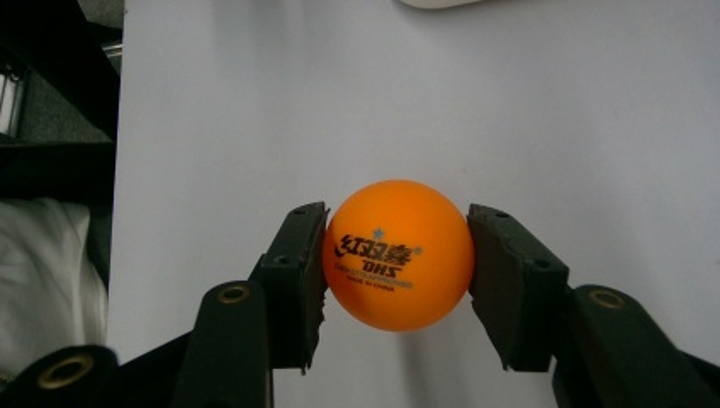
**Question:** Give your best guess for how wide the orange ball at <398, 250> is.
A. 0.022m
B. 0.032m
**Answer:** B

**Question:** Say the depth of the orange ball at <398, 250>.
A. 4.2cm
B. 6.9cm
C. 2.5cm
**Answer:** B

